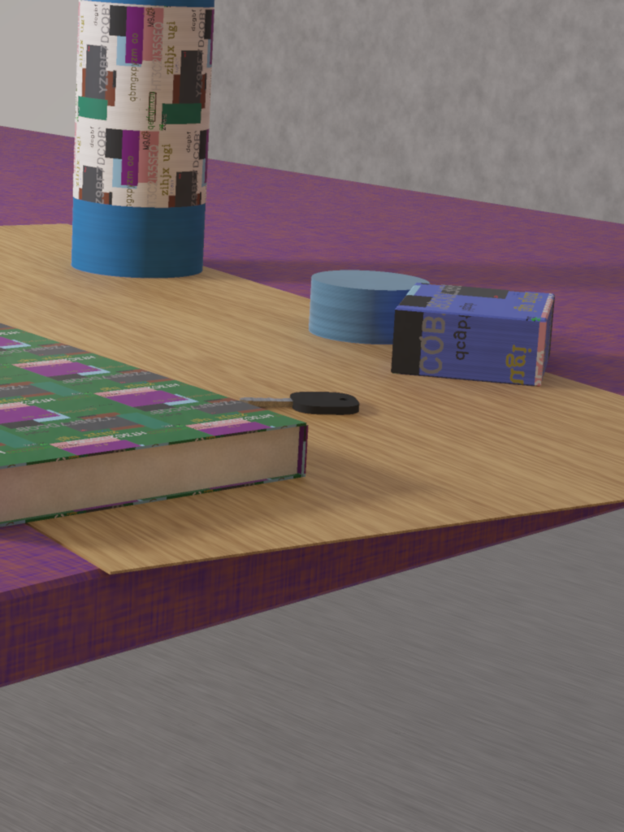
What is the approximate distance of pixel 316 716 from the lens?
2440 millimetres

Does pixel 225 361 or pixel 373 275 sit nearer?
pixel 225 361

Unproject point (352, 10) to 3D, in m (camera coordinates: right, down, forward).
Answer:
(0.111, -1.123, 5.491)

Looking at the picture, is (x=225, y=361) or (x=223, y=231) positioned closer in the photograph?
(x=225, y=361)

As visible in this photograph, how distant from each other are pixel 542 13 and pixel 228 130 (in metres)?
1.311

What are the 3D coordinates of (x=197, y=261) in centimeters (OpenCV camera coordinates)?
(-6.5, -8.9, 113.5)

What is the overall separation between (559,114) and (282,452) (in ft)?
14.304

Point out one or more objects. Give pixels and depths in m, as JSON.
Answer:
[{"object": "key", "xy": [312, 403], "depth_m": 0.812}, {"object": "box", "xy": [473, 334], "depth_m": 0.885}]

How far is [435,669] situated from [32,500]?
6.644ft

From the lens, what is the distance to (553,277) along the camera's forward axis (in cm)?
120.7

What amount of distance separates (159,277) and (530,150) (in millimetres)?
4017

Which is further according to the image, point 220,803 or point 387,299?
point 220,803

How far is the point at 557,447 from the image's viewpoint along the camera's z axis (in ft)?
2.548

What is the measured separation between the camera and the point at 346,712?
2.459m

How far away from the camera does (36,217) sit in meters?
1.337

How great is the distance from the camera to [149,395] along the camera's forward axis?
2.410 ft

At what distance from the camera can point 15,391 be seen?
729mm

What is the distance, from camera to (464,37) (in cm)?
517.4
